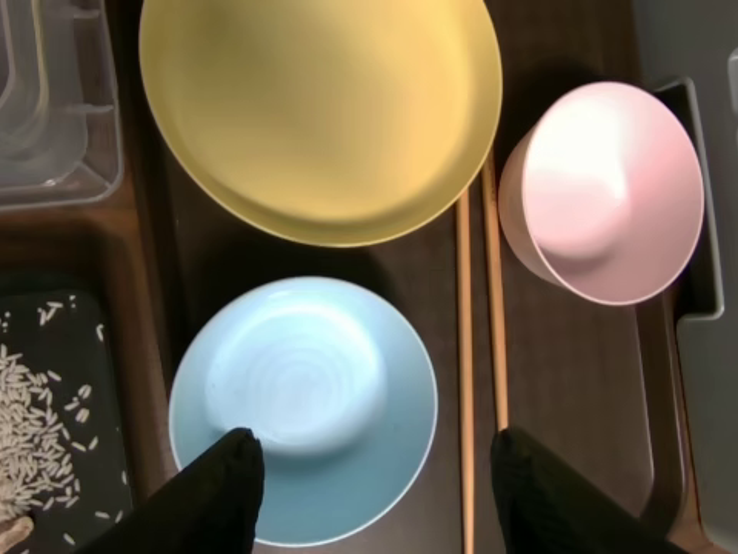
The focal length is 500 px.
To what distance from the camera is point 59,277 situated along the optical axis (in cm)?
23.6

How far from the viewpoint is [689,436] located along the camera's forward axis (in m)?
0.34

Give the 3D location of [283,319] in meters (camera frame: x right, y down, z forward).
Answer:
(-0.044, 0.022, 0.262)

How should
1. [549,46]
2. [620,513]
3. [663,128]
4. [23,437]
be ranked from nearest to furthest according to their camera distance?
[620,513]
[23,437]
[663,128]
[549,46]

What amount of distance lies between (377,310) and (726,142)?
225 millimetres

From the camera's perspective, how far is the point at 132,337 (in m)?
0.24

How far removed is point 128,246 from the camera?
0.24 metres

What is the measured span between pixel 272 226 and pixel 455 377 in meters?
0.14

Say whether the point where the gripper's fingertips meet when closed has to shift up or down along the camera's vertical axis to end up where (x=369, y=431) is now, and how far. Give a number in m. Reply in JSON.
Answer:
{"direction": "down", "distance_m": 0.050}

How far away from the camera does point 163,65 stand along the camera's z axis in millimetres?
239

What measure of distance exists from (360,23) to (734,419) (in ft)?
1.07

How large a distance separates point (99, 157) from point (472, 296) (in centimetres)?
20.9

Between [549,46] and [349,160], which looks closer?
[349,160]

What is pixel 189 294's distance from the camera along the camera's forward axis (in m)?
0.25

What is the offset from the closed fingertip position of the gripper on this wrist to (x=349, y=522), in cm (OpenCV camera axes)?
(-0.9, 8.0, 13.7)

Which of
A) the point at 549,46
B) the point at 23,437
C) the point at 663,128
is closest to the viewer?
the point at 23,437

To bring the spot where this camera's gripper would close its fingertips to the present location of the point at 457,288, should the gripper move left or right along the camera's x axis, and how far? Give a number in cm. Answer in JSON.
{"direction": "right", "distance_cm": 5.1}

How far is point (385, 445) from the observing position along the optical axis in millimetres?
259

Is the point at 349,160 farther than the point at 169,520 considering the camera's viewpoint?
Yes

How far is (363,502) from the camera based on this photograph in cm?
24.0

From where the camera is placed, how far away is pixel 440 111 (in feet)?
0.94

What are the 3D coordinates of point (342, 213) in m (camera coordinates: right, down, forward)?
(-0.014, -0.035, 0.271)

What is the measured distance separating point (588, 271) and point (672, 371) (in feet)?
0.32

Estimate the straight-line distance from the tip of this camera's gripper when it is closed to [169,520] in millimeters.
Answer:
42

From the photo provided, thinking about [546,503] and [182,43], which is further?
[182,43]

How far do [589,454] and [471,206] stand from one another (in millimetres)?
175

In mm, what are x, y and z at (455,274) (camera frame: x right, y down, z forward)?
(51, -1, 290)
